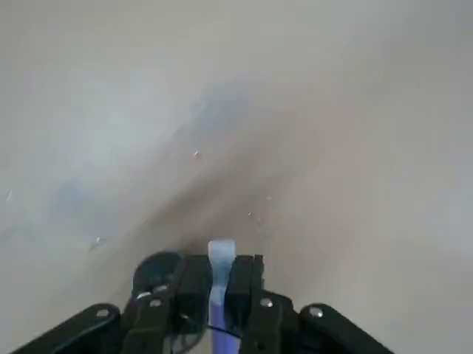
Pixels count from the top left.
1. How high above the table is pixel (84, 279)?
Roughly 0.0 cm
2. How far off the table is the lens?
Roughly 38.4 cm
